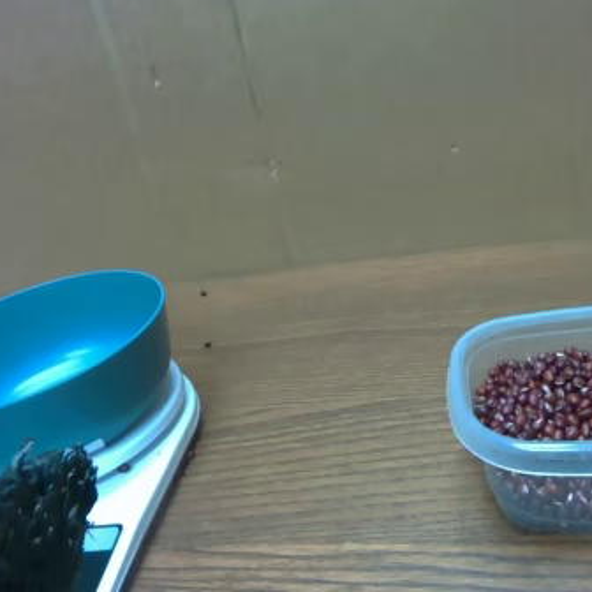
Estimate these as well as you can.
Question: Looking at the image, is the scale seen at (140,460) to the left or to the right of the gripper's fingertips?
Answer: left

Question: Getting the scale seen at (140,460) to the blue bowl seen at (41,370) means moving it which way on screen, right or left?
Answer: left

Question: To head to the scale seen at (140,460), should the blue bowl seen at (41,370) move down or up in the image?
Answer: down

Question: Would a 500 millimetres advance along the gripper axis move the fingertips beyond the level of the scale seen at (140,460)? Reply YES or NO.
Answer: YES.

